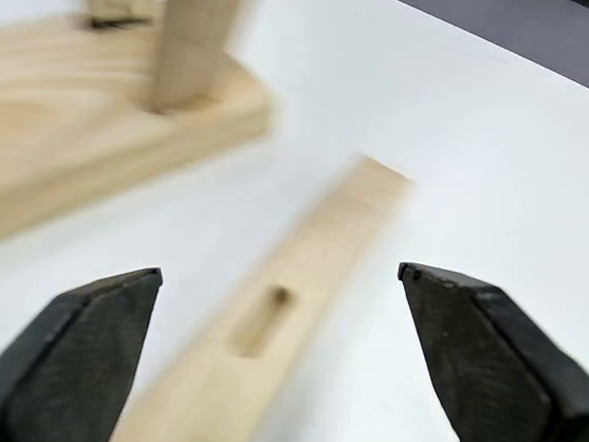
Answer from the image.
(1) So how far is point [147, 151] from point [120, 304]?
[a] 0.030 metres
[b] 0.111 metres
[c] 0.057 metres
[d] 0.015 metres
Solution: b
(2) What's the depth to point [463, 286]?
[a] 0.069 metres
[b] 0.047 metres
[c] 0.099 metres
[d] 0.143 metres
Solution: a
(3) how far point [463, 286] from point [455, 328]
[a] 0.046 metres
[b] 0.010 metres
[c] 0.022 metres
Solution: b
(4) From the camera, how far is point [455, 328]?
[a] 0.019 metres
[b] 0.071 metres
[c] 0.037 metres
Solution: b
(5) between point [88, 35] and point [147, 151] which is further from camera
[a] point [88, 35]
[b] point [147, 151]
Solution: a
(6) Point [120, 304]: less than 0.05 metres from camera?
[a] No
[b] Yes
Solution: a
